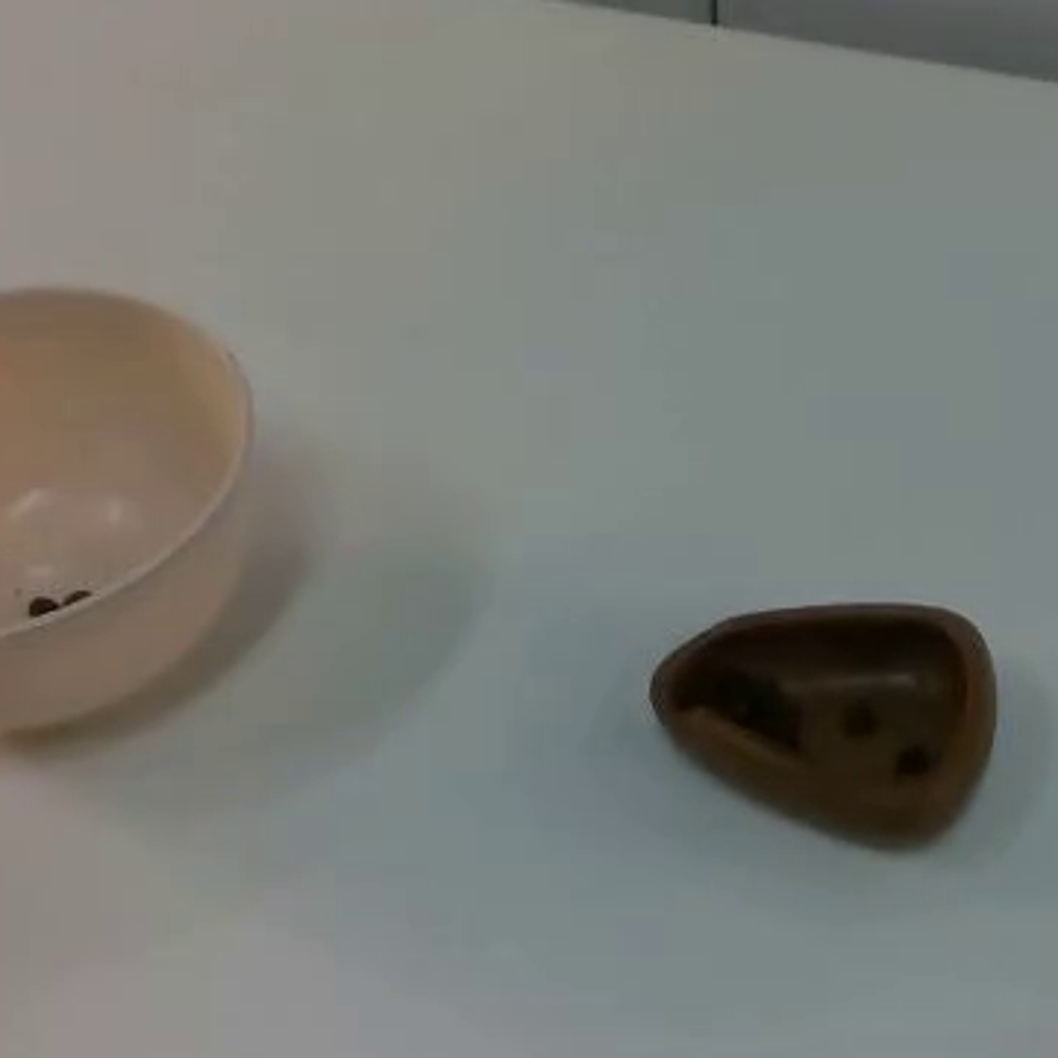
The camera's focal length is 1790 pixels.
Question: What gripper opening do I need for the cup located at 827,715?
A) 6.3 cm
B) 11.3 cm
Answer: A)

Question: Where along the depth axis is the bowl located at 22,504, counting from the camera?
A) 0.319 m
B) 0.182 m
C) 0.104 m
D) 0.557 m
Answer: D)

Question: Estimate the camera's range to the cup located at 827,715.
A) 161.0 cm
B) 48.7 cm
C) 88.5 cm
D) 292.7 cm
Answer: B)

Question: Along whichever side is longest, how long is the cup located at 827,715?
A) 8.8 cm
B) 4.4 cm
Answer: A)

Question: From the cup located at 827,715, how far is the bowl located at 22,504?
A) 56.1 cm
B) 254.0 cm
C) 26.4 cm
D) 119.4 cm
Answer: C)

